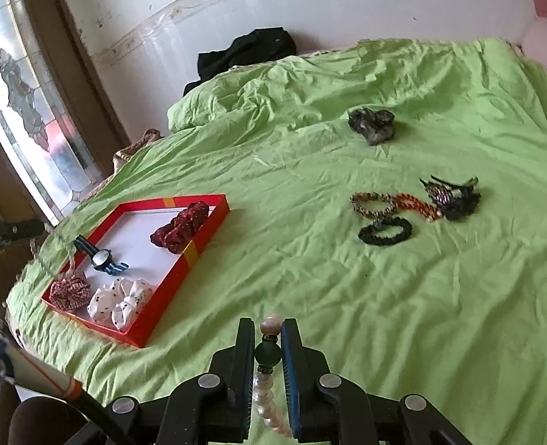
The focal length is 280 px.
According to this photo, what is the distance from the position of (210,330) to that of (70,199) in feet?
3.863

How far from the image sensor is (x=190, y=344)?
246mm

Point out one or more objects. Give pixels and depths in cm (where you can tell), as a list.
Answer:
- dark hair clip (452, 198): 30.1 cm
- dark scrunchie (373, 123): 49.0 cm
- white dotted scrunchie (120, 302): 27.9 cm
- black braided band (387, 232)
- brown bracelet (371, 205)
- orange bracelet (414, 205)

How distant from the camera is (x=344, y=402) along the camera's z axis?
2.32 inches

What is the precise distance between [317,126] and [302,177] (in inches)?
8.04

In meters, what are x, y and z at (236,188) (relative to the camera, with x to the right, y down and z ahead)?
(-0.068, -0.063, 0.503)

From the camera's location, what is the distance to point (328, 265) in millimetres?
298

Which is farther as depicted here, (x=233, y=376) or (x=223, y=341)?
(x=223, y=341)

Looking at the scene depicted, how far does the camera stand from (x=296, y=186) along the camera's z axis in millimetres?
446

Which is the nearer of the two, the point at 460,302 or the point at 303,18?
the point at 460,302

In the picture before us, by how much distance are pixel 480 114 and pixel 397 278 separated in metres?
0.445

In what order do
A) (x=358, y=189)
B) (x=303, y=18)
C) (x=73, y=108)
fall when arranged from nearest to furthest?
1. (x=358, y=189)
2. (x=303, y=18)
3. (x=73, y=108)

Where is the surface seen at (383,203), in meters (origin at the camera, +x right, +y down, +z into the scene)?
(0.151, -0.028, 0.359)

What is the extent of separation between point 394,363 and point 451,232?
0.185 meters

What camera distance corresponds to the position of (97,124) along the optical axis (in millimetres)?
1117

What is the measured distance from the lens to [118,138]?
1.241 meters

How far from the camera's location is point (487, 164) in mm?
360

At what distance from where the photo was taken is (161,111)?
118.6cm
